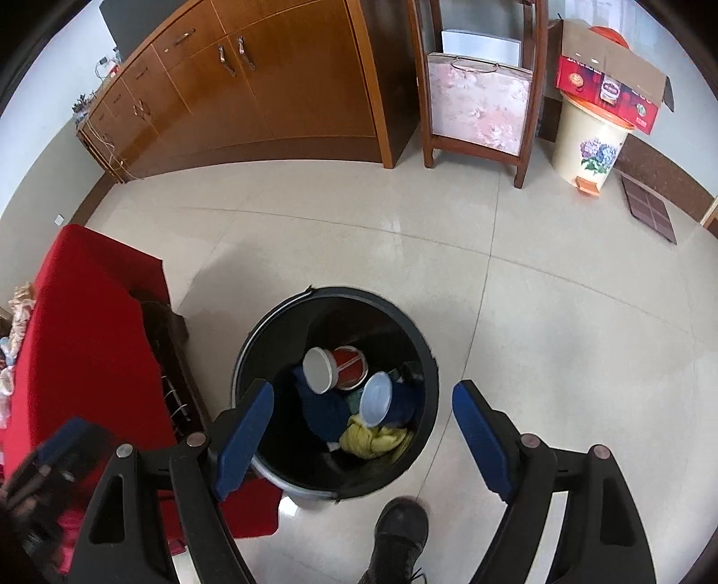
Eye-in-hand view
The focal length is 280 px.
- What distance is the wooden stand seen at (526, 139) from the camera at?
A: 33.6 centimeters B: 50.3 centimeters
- B
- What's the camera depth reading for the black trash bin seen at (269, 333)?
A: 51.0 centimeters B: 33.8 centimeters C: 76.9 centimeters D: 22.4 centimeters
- B
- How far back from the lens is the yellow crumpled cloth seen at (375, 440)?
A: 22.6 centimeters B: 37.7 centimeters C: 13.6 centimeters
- B
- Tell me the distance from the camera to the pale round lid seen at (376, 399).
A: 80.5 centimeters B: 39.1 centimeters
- B
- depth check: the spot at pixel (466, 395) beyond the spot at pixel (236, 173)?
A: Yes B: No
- B
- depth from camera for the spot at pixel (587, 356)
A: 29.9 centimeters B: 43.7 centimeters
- B
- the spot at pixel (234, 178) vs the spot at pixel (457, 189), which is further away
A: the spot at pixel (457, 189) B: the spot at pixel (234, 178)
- B
